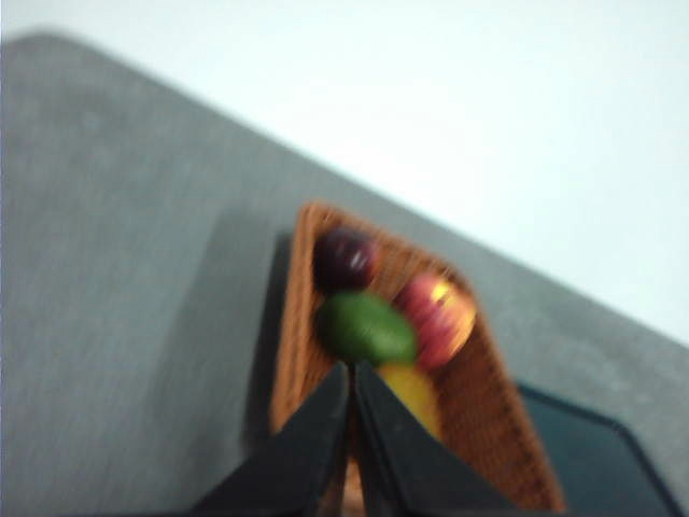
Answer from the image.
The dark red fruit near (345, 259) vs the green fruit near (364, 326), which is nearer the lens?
The green fruit
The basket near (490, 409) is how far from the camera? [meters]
0.376 meters
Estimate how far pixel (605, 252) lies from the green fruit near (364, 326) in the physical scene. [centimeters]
69.0 centimeters
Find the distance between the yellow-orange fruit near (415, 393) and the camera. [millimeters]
320 millimeters
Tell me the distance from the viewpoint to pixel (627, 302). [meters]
0.949 meters
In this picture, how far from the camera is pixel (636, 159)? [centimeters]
78.7 centimeters
